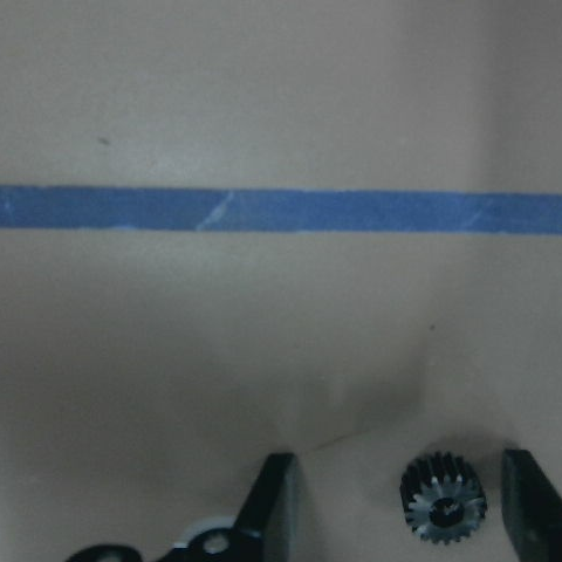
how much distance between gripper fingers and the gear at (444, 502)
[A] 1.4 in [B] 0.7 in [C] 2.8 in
B
